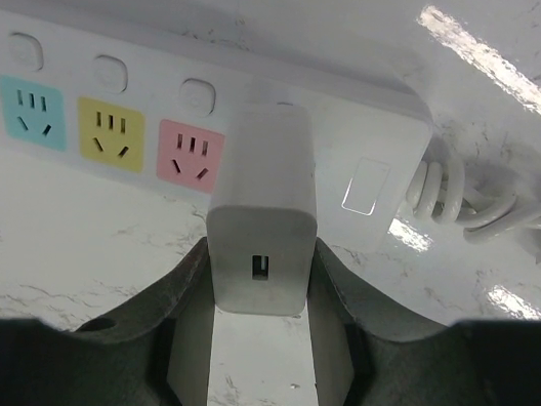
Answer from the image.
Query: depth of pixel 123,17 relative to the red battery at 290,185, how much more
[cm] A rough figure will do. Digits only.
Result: Red battery not found.
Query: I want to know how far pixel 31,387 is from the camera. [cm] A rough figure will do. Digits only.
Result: 4
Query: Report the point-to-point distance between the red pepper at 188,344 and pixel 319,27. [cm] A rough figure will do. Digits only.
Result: Not found.
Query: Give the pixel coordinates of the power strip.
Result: 371,137
